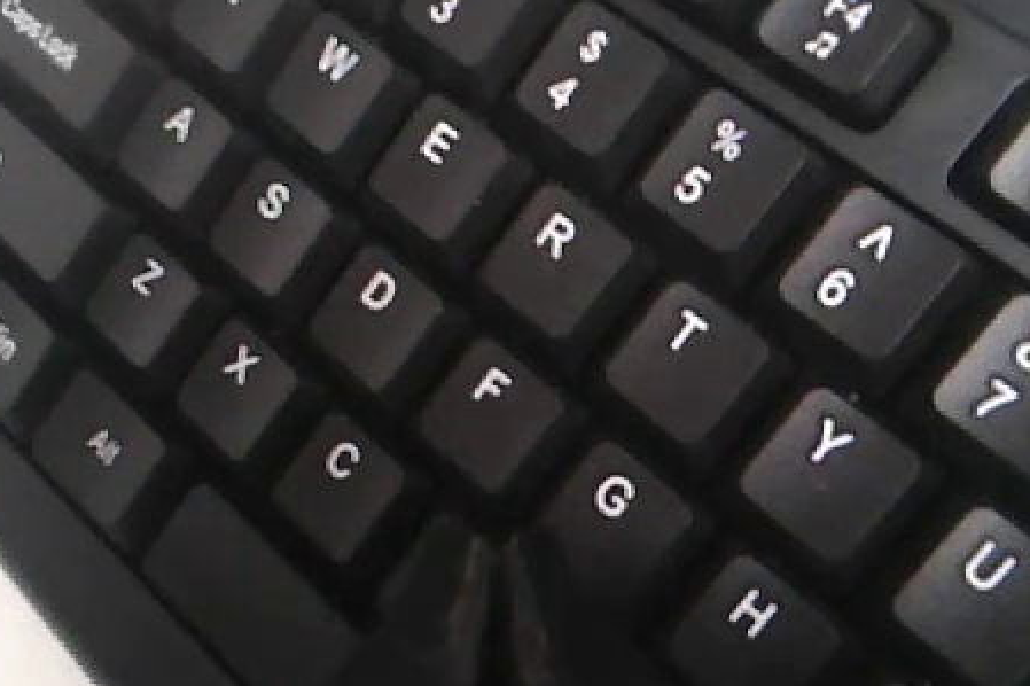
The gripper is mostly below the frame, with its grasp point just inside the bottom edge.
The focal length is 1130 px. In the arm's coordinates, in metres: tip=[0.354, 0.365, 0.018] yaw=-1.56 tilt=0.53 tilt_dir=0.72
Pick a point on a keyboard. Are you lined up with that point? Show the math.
Keyboard: pixel (657, 207)
Where the gripper would land: (525, 651)
Offset right in the picture ≈ 0.015 m
Offset up in the picture ≈ 0.051 m
Picture right, in the arm's axes = (cos(yaw), sin(yaw)) = (cos(-1.56), sin(-1.56)) = (0.011, -1.000)
Picture up, in the arm's axes = (-sin(yaw), cos(yaw)) = (1.000, 0.011)
Move = offset right · picture right + offset up · picture up = 0.015 · (0.011, -1.000) + 0.051 · (1.000, 0.011) = (0.051, -0.014) m
Target = tip + move = (0.354, 0.365) + (0.051, -0.014) = (0.405, 0.351) m
Distance to move = √(0.051² + (-0.014)²) = 0.053 m
Lined up (within 0.02 m)? 0.053 ≥ 0.02, so no
